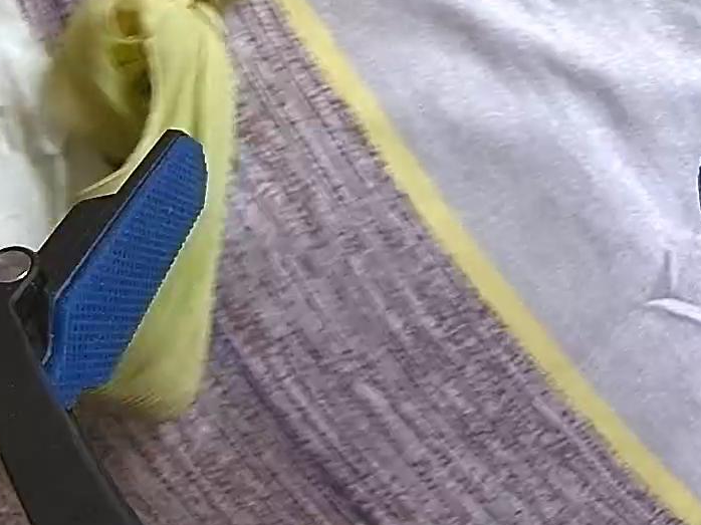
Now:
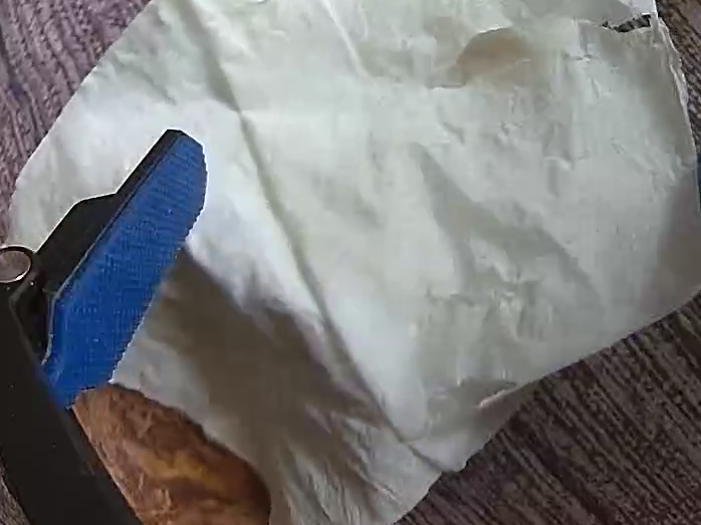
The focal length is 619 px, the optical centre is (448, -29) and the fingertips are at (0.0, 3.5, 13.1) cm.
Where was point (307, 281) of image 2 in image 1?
out of view
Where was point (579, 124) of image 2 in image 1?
[1, 177]
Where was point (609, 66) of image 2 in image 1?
[22, 148]
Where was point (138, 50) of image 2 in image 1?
out of view
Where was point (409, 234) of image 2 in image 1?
out of view
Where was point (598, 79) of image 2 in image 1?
[16, 153]
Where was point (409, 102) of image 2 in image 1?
out of view
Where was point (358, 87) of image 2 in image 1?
out of view
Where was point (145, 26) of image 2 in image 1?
out of view
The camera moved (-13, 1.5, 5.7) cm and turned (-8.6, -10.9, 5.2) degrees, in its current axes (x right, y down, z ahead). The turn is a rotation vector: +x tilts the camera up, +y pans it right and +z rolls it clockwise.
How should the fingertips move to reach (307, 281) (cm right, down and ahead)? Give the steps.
Match in image 1: out of view, so can't triangulate
Estimated depth ≈ 11.1 cm
Right of the camera ≈ -2.8 cm
Down from the camera ≈ 6.2 cm
From the fingertips = (right, down, depth) - fingertips = (-2.8, 6.2, 11.1) - (0.0, 3.5, 13.1) = (-2.8, 2.7, -2.0) cm
Between the fingers? no
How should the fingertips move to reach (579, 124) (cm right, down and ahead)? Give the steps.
Match in image 1: (1, 177)
Lens distortion: too large to triangulate
Estimated depth ≈ 12.8 cm
Right of the camera ≈ 2.8 cm
Down from the camera ≈ 3.3 cm
From the fingertips = (right, down, depth) - fingertips = (2.8, 3.3, 12.8) - (0.0, 3.5, 13.1) = (2.8, -0.2, -0.3) cm
Between the fingers? maybe
